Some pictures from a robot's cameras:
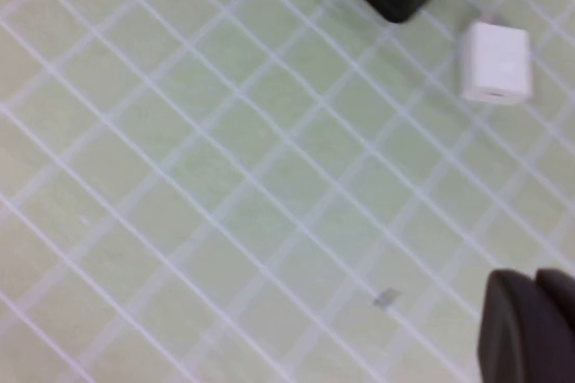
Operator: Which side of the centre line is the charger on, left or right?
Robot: right
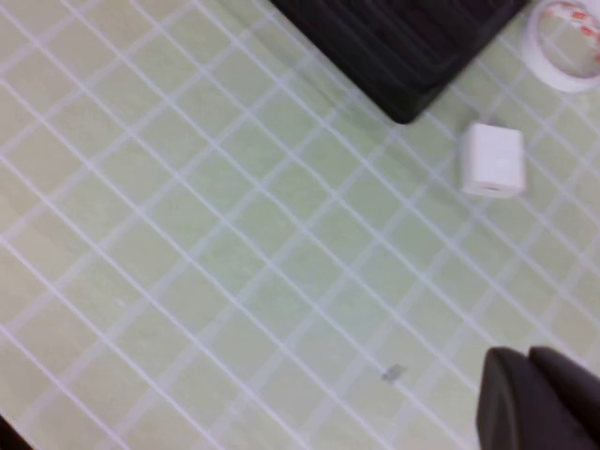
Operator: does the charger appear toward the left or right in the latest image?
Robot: right
